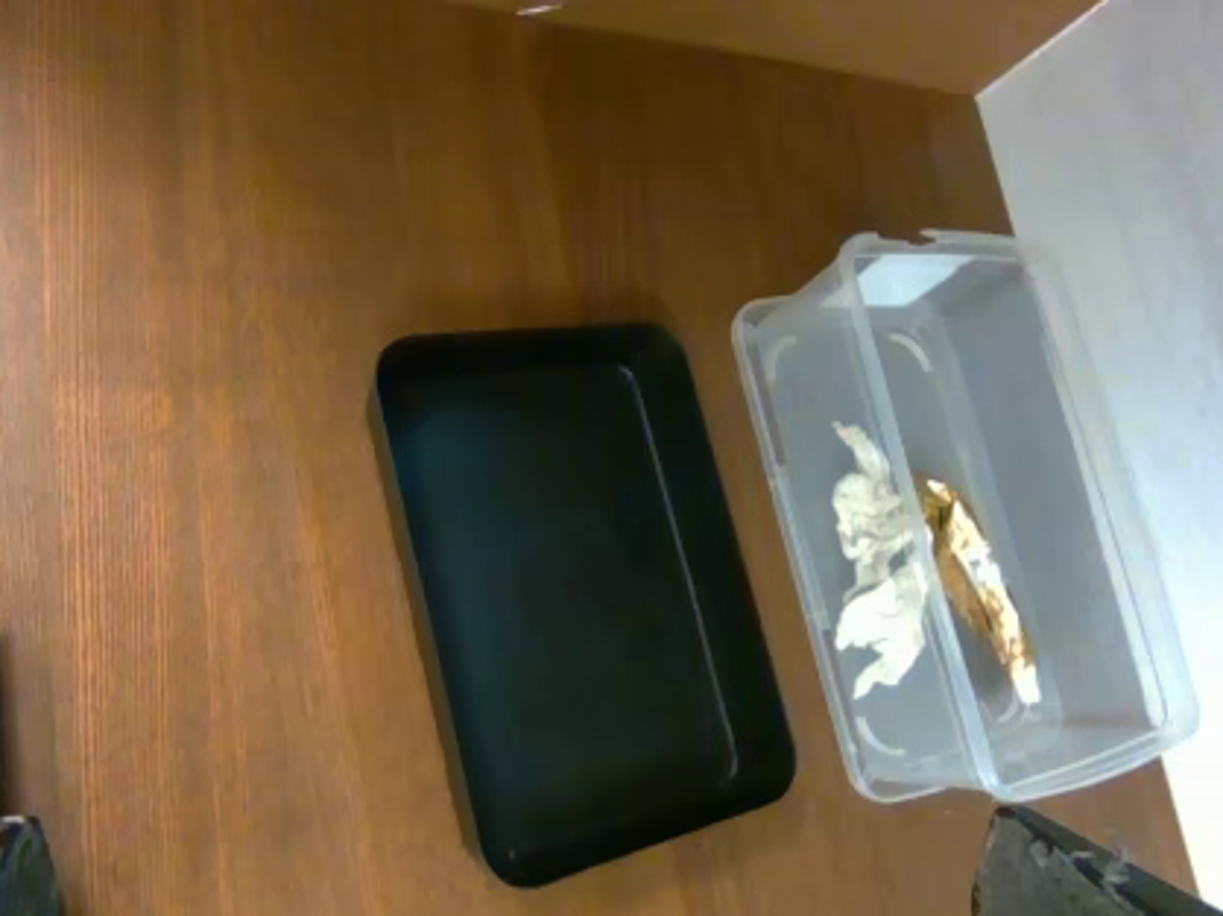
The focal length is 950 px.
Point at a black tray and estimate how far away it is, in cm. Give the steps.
Position in the image: (598, 659)
Edge pixels: (506, 335), (646, 843)
Size in pixels = sqrt((646 - 506)**2 + (843 - 335)**2) = 527 px
True size ~ 28.2 cm
Depth = focal length * true size / size in pixels = 950 * 28.2 / 527 = 50.8 cm
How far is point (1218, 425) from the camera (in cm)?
64.9
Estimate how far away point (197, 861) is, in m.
0.417
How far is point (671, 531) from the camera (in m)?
0.561
